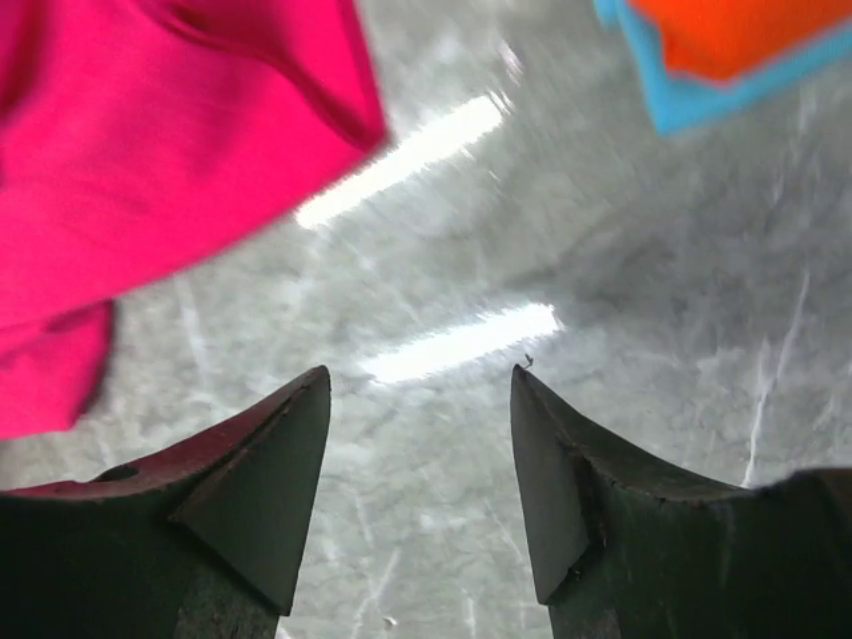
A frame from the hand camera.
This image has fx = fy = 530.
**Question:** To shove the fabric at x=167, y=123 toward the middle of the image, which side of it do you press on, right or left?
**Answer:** Left.

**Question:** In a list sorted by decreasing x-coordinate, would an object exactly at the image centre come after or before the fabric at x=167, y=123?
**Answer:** Before.

